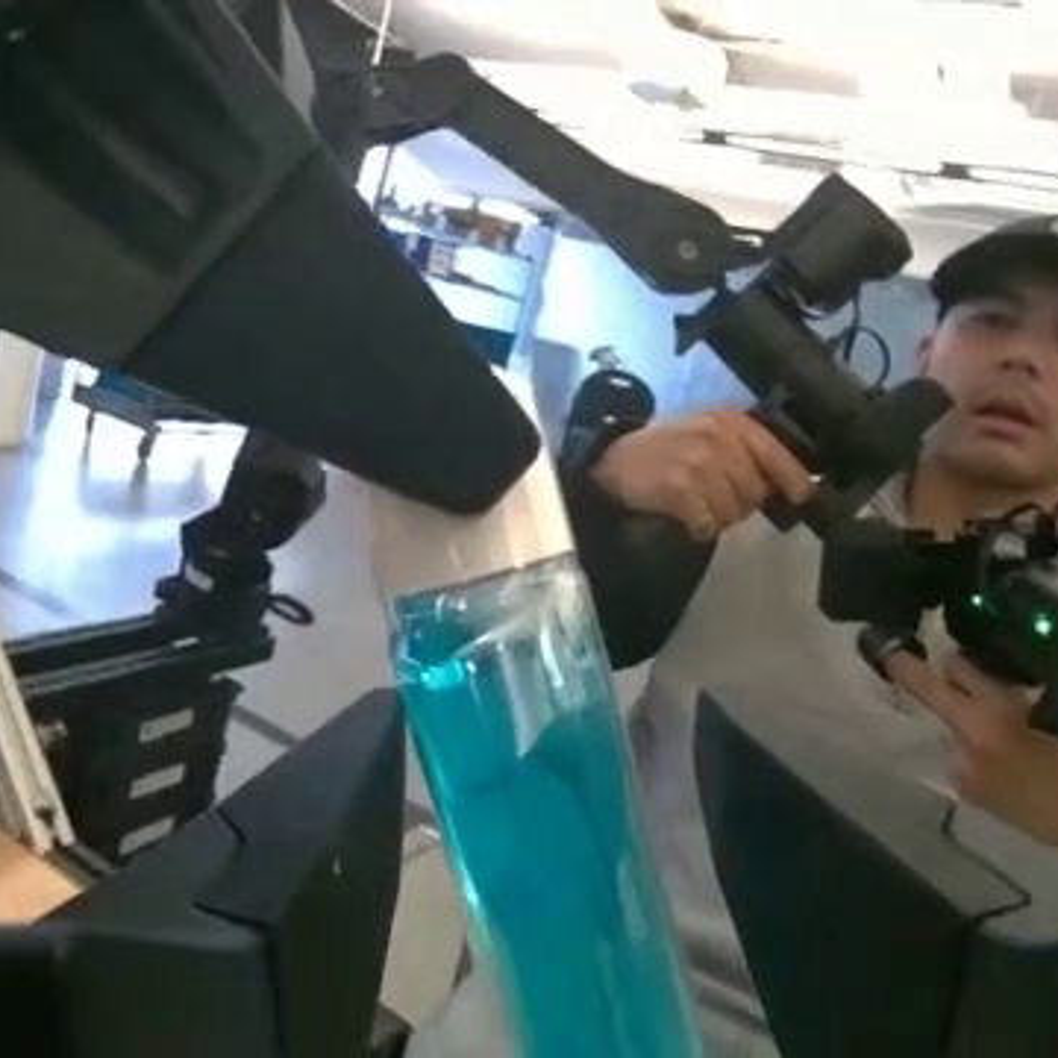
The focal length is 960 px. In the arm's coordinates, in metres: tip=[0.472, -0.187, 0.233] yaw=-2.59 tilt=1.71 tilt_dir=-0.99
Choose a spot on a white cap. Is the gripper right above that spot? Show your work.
White cap: at (439, 548)
Where the gripper would land: (561, 703)
Gap right in the picture ~ -0.018 m
Gap up in the picture ~ -0.006 m (measured in the arm's xy plane; from this camera angle, the point appears above the landing spot)
Picture right, in the arm's axes = (cos(yaw), sin(yaw)) = (cos(-2.59), sin(-2.59)) = (-0.852, -0.524)
Picture up, in the arm's axes = (-sin(yaw), cos(yaw)) = (0.524, -0.852)
Move = gap right * picture right + gap up * picture up = -0.018 * (-0.852, -0.524) + (-0.006) * (0.524, -0.852) = (0.012, 0.015) m
Target = tip + move = (0.472, -0.187) + (0.012, 0.015) = (0.484, -0.172) m
Length of the move = sqrt(0.012**2 + 0.015**2) = 0.019 m
Lined up (within 0.02 m)? 0.019 < 0.02, so yes
